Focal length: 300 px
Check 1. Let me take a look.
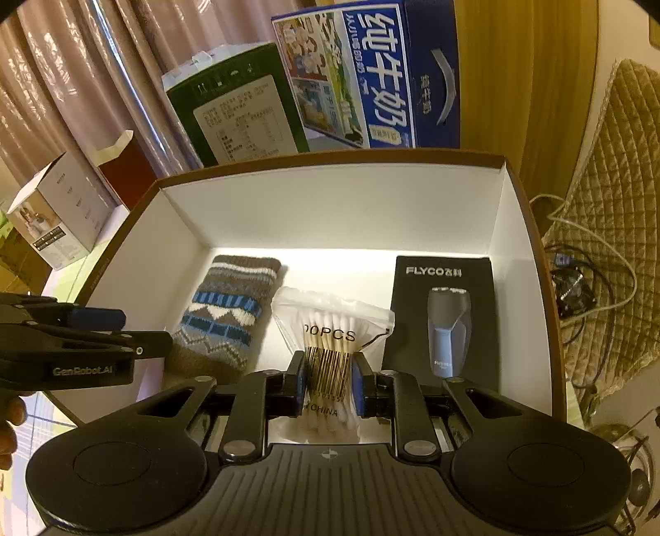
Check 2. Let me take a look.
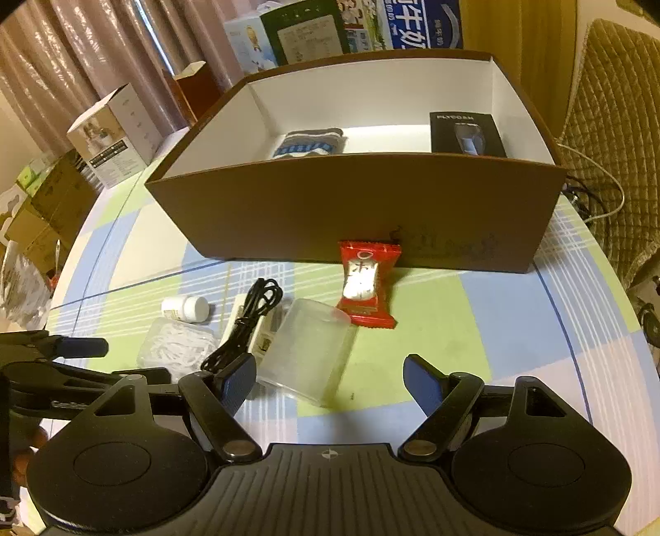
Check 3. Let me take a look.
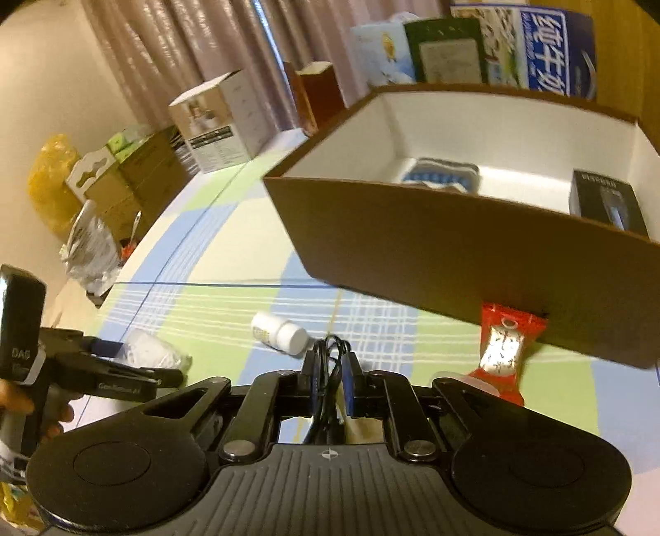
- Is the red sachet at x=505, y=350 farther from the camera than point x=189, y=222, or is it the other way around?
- Point x=189, y=222.
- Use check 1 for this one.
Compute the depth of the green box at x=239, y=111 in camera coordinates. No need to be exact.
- 28 centimetres.
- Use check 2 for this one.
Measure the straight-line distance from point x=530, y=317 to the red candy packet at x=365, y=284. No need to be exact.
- 14 centimetres.
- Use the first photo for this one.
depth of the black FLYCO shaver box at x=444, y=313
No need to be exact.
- 20 centimetres.
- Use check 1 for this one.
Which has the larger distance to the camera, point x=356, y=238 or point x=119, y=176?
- Point x=119, y=176.
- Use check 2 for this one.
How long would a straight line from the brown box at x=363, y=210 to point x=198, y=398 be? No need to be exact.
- 18 centimetres.
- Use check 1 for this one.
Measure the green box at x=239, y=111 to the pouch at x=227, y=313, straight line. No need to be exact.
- 21 centimetres.
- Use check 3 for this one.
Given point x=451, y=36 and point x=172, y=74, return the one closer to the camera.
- Point x=451, y=36.
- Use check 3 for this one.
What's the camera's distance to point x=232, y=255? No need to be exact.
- 38 centimetres.
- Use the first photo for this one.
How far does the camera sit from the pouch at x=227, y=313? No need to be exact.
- 27 centimetres.
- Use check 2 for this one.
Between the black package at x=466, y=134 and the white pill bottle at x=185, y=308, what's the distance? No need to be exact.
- 34 centimetres.
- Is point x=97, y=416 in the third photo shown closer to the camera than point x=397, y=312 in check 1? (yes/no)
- No.
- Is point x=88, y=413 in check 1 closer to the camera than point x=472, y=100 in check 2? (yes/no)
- Yes.
